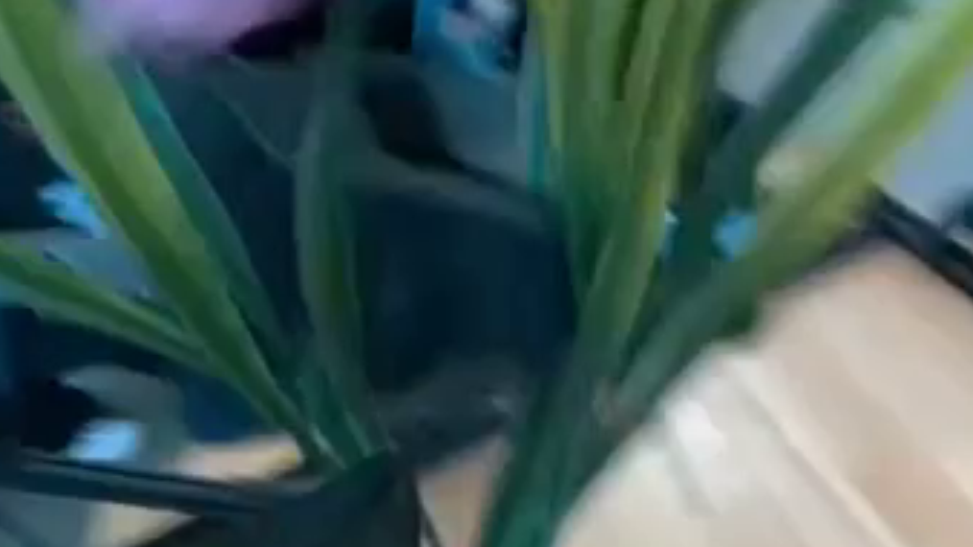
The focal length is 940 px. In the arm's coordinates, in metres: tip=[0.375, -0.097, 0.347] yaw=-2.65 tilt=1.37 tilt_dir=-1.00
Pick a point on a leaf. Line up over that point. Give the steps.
Leaf: at (59, 295)
Where the gripper would land: below the picture
Error right in the picture ≈ -0.091 m
Error up in the picture ≈ 0.043 m
Picture right, in the arm's axes = (cos(yaw), sin(yaw)) = (cos(-2.65), sin(-2.65)) = (-0.882, -0.472)
Picture up, in the arm's axes = (-sin(yaw), cos(yaw)) = (0.472, -0.882)
Move = error right · picture right + error up · picture up = -0.091 · (-0.882, -0.472) + 0.043 · (0.472, -0.882) = (0.101, 0.005) m
New position = tip + move = (0.375, -0.097) + (0.101, 0.005) = (0.476, -0.092) m
Length of the move = √(0.101² + 0.005²) = 0.101 m
Lined up before the move (within 0.02 m)? 0.101 ≥ 0.02, so no
